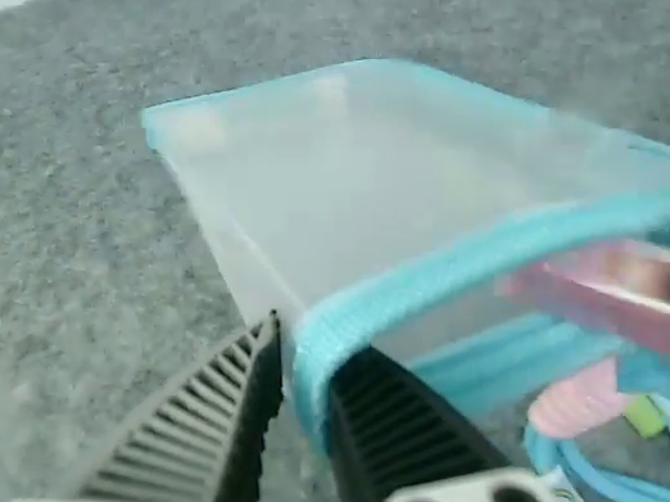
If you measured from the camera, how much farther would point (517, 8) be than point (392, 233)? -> about 129 mm
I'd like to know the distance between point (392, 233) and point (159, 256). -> about 104 mm
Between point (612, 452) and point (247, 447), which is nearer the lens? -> point (247, 447)
